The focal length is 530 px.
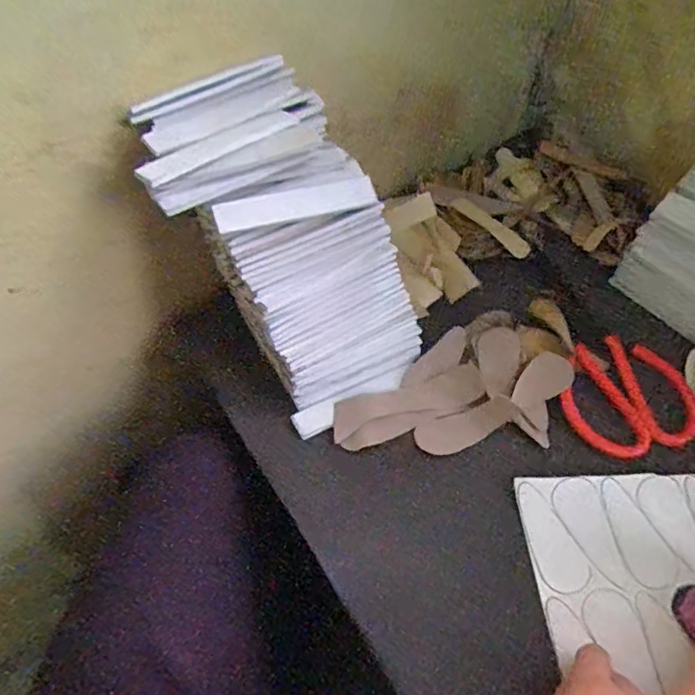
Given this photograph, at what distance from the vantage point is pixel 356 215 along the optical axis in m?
0.361

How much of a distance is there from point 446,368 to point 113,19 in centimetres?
31.6

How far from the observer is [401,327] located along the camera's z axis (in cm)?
40.7

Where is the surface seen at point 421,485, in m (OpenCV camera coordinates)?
(0.052, 0.098, 0.374)

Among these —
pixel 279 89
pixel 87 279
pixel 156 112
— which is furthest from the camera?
pixel 87 279

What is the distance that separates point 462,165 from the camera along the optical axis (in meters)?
0.536

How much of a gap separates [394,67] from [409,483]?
38.5 cm

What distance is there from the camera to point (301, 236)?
0.352 metres

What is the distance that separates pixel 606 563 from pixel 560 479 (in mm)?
58

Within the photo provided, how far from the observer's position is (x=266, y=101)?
13.89 inches

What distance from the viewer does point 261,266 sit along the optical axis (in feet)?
1.134

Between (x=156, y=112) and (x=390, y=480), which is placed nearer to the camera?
(x=156, y=112)

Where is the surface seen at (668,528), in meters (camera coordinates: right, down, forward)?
(0.214, 0.120, 0.351)

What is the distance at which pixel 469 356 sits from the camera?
41.8cm

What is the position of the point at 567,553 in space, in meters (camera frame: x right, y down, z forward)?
(0.144, 0.135, 0.347)

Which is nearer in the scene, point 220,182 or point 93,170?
point 220,182

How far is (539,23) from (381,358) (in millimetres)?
375

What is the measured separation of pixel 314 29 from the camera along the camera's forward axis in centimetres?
44.9

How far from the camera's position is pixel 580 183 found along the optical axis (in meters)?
0.508

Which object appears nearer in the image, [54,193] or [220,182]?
[220,182]

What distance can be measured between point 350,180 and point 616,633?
0.331 m

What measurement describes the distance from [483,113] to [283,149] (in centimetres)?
28.5

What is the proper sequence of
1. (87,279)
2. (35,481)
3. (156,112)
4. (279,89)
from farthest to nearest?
(35,481)
(87,279)
(279,89)
(156,112)
